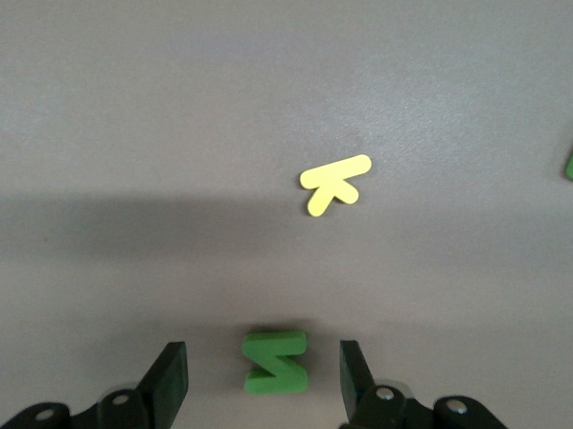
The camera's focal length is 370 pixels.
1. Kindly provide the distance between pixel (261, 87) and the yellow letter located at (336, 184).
Roughly 57 millimetres.
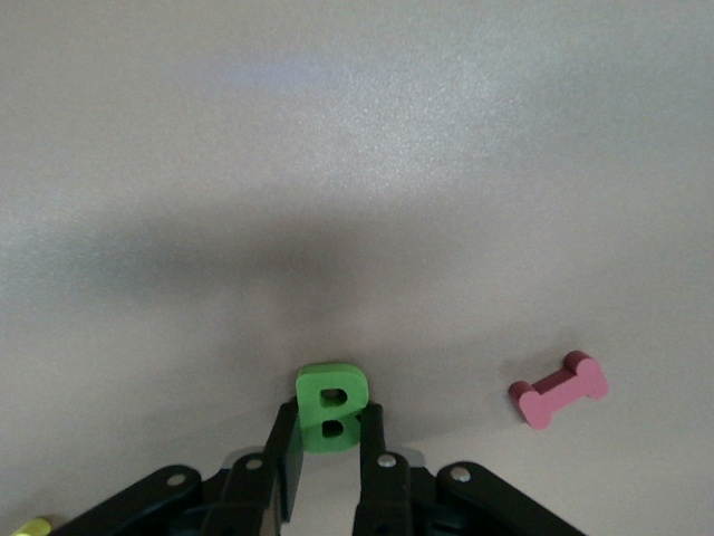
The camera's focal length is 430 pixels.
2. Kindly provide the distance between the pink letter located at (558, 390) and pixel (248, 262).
Roughly 117 millimetres.
